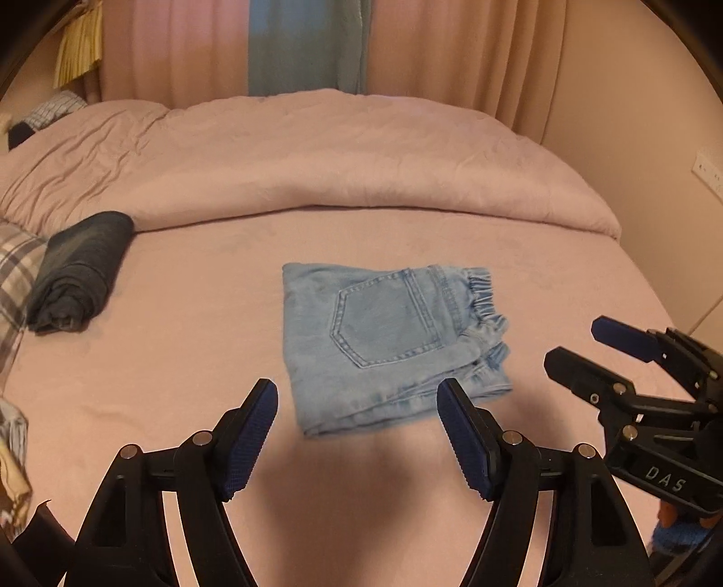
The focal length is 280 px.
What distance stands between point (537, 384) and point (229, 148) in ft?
1.962

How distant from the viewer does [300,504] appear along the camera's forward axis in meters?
0.167

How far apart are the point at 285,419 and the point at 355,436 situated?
59mm

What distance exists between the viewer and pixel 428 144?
472 mm

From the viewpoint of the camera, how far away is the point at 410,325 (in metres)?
0.276

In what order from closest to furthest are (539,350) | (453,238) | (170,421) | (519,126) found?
(170,421)
(539,350)
(453,238)
(519,126)

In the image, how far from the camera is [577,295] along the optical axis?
1.093ft

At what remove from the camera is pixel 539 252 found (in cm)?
38.7

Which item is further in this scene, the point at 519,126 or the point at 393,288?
the point at 519,126

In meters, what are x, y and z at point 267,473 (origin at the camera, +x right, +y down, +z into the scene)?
(-0.073, 0.131, 0.180)

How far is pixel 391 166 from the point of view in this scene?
394mm

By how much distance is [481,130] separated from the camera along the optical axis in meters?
0.632

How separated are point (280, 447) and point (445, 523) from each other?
14.5cm

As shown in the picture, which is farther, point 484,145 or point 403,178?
point 484,145

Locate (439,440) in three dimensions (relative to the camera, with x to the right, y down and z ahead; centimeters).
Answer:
(6.5, 11.3, 20.7)

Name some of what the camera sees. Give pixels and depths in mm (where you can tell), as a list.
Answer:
- wall socket [710, 174]
- light blue denim pants [389, 343]: 266 mm
- bunched pink duvet [339, 163]: 382 mm
- rolled dark denim garment [77, 271]

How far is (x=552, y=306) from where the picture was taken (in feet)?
1.034

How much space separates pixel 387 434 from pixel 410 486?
49 mm
